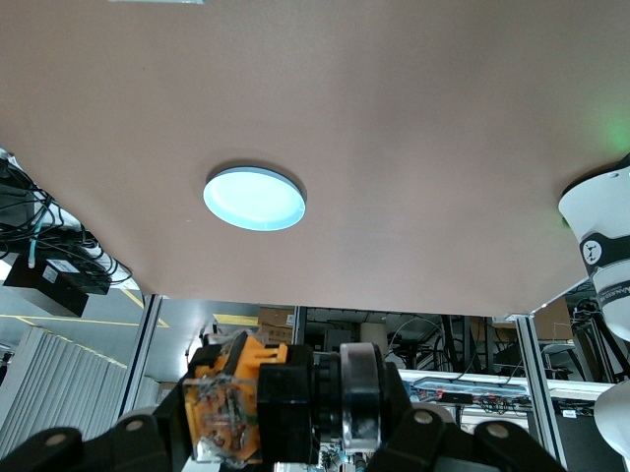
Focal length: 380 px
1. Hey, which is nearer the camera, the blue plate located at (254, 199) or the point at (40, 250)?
The blue plate located at (254, 199) is closer to the camera.
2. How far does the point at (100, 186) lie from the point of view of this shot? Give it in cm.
Somewhere near 69.7 cm.
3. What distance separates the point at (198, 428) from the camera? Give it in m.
Depth: 0.125 m.
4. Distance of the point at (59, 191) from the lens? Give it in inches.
Its depth is about 28.4 in.
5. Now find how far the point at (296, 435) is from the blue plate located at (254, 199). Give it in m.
It comes to 0.603 m.
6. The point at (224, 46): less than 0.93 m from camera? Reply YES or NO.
YES.
